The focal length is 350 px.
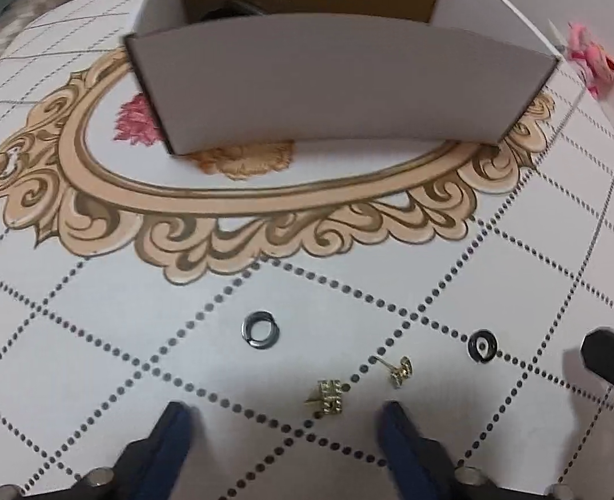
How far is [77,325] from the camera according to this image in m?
0.121

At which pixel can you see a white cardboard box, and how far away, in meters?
(338, 92), 0.135 meters

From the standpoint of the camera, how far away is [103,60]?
19.0 centimetres

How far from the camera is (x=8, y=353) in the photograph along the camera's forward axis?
0.367ft

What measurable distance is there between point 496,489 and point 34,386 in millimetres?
171

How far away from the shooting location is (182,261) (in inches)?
5.30

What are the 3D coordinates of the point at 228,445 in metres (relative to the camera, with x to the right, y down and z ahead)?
(-0.028, 0.069, 0.108)

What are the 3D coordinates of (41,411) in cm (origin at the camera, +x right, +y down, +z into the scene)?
(-11.2, 6.3, 10.4)

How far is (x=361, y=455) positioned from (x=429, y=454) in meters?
0.042

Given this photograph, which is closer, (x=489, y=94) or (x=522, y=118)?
(x=489, y=94)

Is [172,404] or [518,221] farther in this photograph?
[518,221]

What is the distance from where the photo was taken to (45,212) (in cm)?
14.1

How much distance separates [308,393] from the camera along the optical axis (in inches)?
4.63

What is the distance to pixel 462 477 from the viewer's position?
0.213 feet

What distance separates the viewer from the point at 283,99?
13.5 cm

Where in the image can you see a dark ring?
[260, 329]

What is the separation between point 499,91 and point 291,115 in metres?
0.098

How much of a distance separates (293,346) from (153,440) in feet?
0.200

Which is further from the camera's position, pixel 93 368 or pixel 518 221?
pixel 518 221
